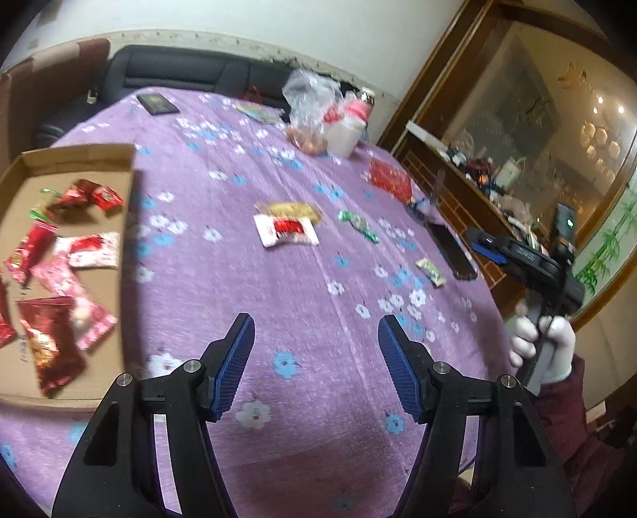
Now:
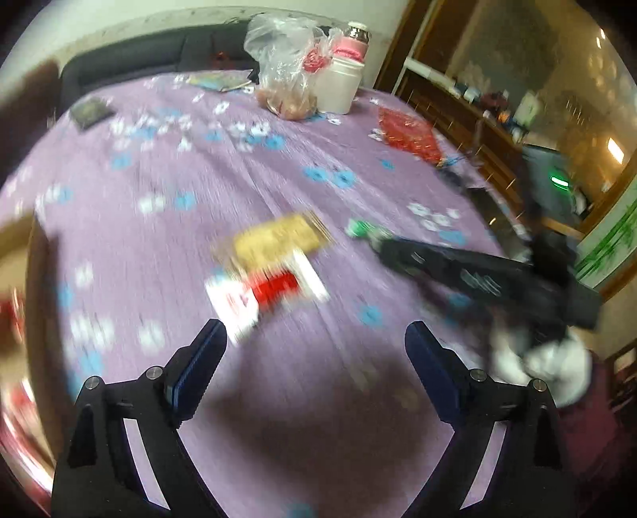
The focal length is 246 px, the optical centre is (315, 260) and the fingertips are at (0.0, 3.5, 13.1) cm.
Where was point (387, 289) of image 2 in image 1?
[353, 252]
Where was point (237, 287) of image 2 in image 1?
[273, 219]
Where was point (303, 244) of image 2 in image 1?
[308, 216]
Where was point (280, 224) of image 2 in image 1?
[296, 204]
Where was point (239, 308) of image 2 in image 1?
[270, 234]
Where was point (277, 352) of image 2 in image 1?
[287, 263]
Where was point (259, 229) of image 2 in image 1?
[283, 203]
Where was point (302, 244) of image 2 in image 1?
[307, 216]
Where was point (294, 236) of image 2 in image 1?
[303, 212]
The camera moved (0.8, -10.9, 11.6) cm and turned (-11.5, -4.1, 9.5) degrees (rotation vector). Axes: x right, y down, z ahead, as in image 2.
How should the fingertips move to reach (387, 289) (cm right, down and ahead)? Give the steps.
Match in image 1: (353, 252)
Lens distortion: small
With the camera's turn undone = (353, 252) rotated by (11.5, 4.1, -9.5) degrees = (367, 193)
Shift in y = 193 - 289 = -96 px
Pixels from centre = 193 - 260 = -67 px
Depth = (focal length * move down - pixels from centre * move ahead) / shift = (246 * (-10.9) - (-67) * 11.6) / (-96) = (-2681.4 - (-777.2)) / (-96) = -1904.2 / (-96) = 19.8 cm
Right of the camera ≈ 6.0 cm
Down from the camera ≈ 2.4 cm
From the fingertips = (right, down, depth) - fingertips = (6.0, 2.4, 19.8) - (0.0, 3.5, 13.1) = (6.0, -1.1, 6.7) cm
Would closing now pinch that exact spot? no
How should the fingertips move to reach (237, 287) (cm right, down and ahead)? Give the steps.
Match in image 1: (273, 219)
Lens distortion: small
With the camera's turn undone = (273, 219) rotated by (11.5, 4.1, -9.5) degrees = (279, 173)
Shift in y = 173 - 287 = -114 px
Pixels from centre = 173 - 260 = -87 px
Depth = (focal length * move down - pixels from centre * move ahead) / shift = (246 * (-10.9) - (-87) * 11.6) / (-114) = (-2681.4 - (-1009.2)) / (-114) = -1672.2 / (-114) = 14.7 cm
Right of the camera ≈ -4.8 cm
Down from the camera ≈ 1.7 cm
From the fingertips = (right, down, depth) - fingertips = (-4.8, 1.7, 14.7) - (0.0, 3.5, 13.1) = (-4.8, -1.8, 1.6) cm
Would closing now pinch that exact spot? no
